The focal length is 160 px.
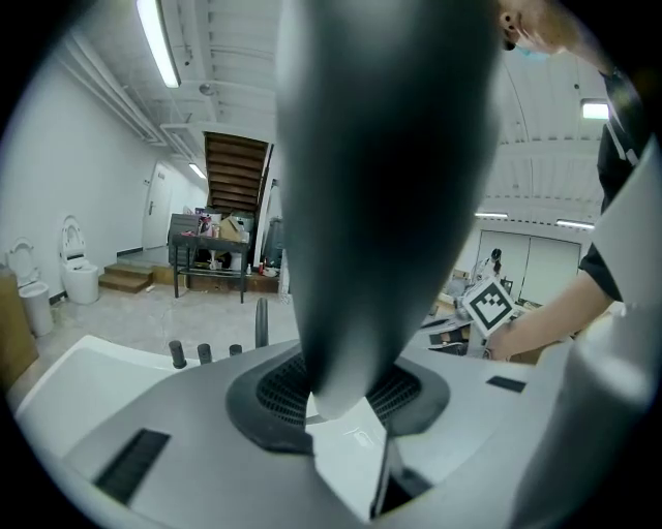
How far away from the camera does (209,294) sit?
1.942 metres

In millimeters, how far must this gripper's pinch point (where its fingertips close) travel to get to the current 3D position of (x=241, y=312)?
2080

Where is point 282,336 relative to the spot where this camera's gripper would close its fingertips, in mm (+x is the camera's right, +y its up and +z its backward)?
(-522, -707, -1391)

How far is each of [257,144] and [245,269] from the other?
2364mm

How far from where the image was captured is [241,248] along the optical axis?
1850 millimetres

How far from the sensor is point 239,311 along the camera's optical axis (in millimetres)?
1755

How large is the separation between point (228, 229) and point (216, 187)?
6.497ft

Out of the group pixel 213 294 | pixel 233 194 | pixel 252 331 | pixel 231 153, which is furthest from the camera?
pixel 233 194

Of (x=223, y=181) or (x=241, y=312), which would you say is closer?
(x=241, y=312)

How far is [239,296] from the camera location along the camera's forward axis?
2199 mm

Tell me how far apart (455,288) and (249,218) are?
633.3 cm

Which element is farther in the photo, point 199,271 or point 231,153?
point 231,153

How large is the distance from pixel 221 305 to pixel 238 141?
114.11 inches

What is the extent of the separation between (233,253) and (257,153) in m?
2.065

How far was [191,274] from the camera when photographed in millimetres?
1682

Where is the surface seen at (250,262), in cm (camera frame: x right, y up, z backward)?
(-151.5, 1.6, -271.1)

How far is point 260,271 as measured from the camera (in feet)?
8.318

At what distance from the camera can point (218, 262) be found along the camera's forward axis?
7.262ft

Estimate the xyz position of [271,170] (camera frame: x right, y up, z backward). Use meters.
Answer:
(-1.124, 1.730, -2.535)

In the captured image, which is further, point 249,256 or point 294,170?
point 249,256

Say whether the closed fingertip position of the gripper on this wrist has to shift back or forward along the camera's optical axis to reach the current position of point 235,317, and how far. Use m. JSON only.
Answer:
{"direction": "forward", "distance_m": 1.488}

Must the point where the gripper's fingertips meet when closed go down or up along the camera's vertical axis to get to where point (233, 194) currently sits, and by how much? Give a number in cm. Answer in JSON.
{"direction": "up", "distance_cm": 181.4}

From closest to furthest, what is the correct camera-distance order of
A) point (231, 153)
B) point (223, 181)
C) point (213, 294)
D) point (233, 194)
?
point (213, 294) → point (231, 153) → point (223, 181) → point (233, 194)

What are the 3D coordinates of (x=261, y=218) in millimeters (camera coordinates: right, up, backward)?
(-1254, 805, -2559)

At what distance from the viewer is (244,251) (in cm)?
187.5

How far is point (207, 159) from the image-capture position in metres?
2.325

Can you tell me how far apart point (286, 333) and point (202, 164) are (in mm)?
4728
